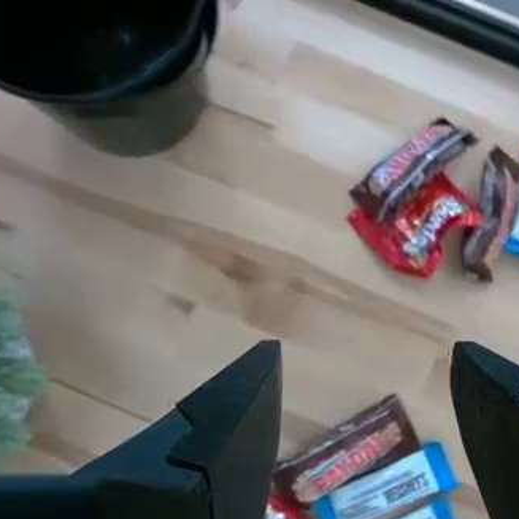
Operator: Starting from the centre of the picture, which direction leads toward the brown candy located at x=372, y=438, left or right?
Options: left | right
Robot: right
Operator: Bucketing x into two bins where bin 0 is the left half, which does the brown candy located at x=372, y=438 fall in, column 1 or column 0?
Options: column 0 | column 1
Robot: column 1
